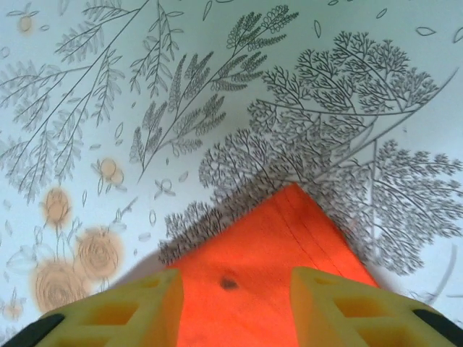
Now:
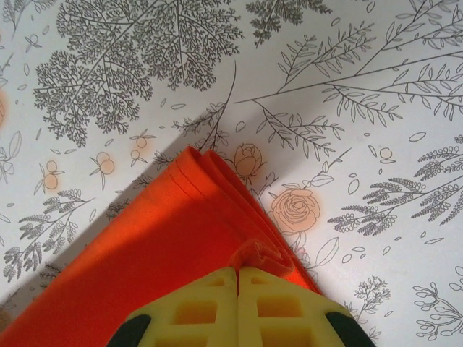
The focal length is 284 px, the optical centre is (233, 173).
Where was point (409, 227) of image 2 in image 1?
out of view
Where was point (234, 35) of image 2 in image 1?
[456, 213]
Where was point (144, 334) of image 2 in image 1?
on the gripper
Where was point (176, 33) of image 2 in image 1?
[368, 201]
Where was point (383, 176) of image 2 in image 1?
out of view
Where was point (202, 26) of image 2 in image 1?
[407, 197]
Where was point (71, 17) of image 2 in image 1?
[219, 166]
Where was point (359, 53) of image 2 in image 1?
out of view
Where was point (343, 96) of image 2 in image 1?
out of view
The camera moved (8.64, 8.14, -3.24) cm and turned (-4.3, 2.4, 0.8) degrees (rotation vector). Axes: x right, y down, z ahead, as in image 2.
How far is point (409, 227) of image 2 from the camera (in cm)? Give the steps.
In image 1: out of view, so can't triangulate
Depth ≈ 14.9 cm
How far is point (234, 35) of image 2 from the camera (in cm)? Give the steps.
In image 1: (456, 213)
Lens distortion: small
With the camera's turn undone = (456, 213) rotated by (4.3, -2.4, -0.8) degrees = (436, 188)
Disparity in x = 436 − 234 = 202 px
Pixels from centre = 436 − 233 = 203 px
Depth = (focal length × move right − pixels from centre × move ahead) / disparity = (284 × 8.64 − 203 × (-3.24)) / 202 = (2453.76 − (-657.72)) / 202 = 3111.48 / 202 = 15.4 cm
